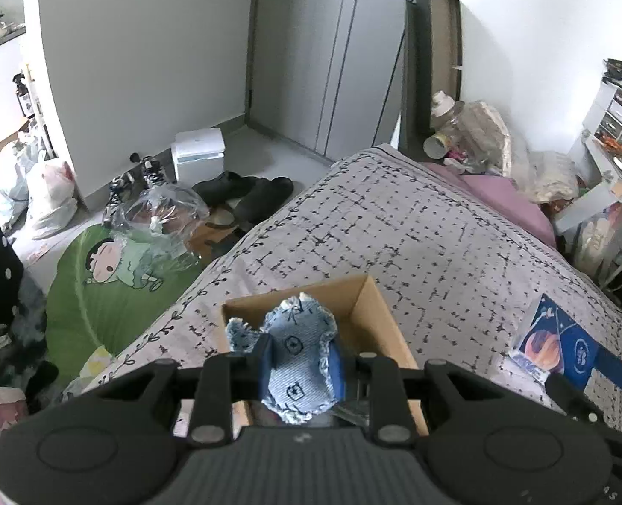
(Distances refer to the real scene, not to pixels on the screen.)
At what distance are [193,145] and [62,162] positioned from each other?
1.780ft

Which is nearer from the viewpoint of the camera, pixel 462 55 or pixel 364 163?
pixel 364 163

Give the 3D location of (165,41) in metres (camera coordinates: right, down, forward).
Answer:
(-0.539, -0.808, 0.915)

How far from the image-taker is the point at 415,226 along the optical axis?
0.516 metres

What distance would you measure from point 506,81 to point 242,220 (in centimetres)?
103.1

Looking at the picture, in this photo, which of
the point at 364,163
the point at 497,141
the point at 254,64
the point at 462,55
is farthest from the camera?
the point at 254,64

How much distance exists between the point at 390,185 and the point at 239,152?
1031 millimetres

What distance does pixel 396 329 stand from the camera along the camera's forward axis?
0.948 feet

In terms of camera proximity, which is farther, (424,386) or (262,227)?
(262,227)

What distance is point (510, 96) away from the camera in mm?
794

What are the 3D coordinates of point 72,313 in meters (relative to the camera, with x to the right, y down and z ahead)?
(-0.737, 0.181, 0.767)

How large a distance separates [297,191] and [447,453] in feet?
4.150

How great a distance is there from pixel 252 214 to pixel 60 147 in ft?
2.647

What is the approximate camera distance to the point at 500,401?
0.065 metres

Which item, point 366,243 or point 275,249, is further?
point 366,243

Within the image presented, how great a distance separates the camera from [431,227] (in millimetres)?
519

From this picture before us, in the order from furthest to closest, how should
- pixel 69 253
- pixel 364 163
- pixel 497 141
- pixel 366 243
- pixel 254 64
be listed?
1. pixel 254 64
2. pixel 69 253
3. pixel 497 141
4. pixel 364 163
5. pixel 366 243

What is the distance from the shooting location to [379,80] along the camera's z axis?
3.465 ft

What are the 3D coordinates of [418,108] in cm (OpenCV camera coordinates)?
(26.3, -35.5, 69.1)

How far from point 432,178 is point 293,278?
39.2 centimetres

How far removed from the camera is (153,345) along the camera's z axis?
0.324 m

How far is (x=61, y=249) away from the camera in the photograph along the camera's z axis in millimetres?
911

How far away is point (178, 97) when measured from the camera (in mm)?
1141
